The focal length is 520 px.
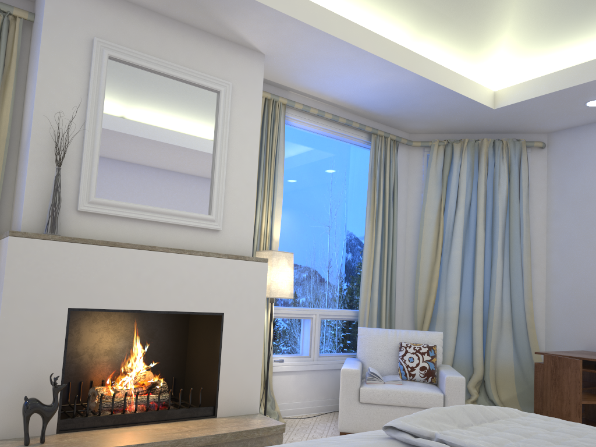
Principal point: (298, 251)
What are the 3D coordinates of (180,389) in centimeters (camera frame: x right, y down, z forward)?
(-77, 90, 337)

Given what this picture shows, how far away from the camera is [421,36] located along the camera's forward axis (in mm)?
3662

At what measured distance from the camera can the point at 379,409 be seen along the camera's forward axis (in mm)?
3347

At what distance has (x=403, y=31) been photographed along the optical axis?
358 cm

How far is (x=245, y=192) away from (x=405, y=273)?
6.70 feet

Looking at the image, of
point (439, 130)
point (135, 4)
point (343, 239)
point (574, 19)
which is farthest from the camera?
point (439, 130)

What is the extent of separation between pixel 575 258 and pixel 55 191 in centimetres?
399

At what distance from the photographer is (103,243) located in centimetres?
267

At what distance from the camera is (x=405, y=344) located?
373cm

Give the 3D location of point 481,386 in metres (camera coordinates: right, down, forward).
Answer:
(1.57, 1.16, 4.42)

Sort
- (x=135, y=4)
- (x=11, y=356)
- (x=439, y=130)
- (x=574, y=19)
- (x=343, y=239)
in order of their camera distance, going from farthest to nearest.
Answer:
(x=439, y=130) → (x=343, y=239) → (x=574, y=19) → (x=135, y=4) → (x=11, y=356)

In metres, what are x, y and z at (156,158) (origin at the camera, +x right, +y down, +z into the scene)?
(-0.81, -0.53, 2.95)

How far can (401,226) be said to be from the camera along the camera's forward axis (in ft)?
15.6

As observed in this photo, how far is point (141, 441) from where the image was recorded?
2.46 meters

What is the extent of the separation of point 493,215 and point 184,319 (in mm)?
2835

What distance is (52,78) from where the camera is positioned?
265cm

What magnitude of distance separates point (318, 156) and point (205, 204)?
1467 mm

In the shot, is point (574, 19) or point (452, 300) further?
point (452, 300)

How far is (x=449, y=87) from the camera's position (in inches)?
151

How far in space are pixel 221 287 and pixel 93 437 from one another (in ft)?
3.41

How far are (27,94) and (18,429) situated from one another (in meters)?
1.76

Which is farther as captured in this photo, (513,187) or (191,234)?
(513,187)
